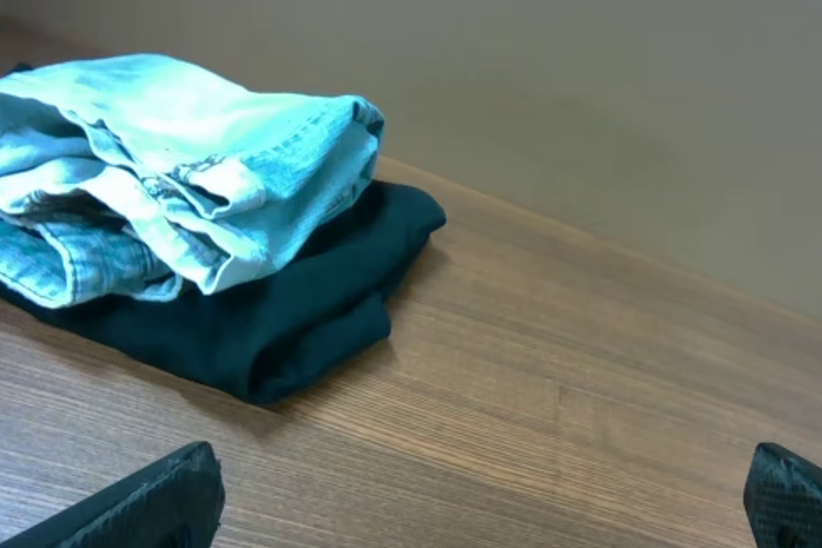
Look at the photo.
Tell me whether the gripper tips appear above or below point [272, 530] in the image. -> above
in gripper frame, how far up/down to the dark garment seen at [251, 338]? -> 72 millimeters down
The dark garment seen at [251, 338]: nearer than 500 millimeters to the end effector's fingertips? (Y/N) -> Y
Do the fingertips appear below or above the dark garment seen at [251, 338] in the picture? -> below
